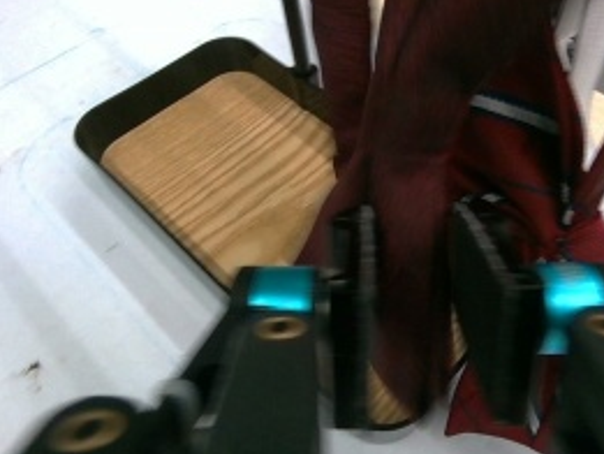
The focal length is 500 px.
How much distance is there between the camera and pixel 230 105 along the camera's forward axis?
10.57 inches

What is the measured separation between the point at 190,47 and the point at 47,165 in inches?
4.28

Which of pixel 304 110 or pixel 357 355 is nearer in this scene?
pixel 357 355

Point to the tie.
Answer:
[415, 184]

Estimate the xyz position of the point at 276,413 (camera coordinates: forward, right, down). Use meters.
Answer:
(0.054, -0.003, 0.020)

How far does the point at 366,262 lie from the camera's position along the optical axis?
8.6cm

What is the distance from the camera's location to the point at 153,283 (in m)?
0.225

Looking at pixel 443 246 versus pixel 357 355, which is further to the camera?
pixel 443 246

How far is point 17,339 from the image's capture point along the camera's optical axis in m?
0.219

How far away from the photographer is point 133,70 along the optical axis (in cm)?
30.9

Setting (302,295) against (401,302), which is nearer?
(302,295)

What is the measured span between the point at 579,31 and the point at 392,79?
0.035 m

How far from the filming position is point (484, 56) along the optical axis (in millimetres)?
83

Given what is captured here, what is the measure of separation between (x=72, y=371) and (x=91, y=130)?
0.360 ft

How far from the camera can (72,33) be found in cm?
33.5

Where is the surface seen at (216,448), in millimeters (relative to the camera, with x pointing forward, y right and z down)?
(50, -8, 22)

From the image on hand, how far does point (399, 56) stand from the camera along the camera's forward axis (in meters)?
0.092
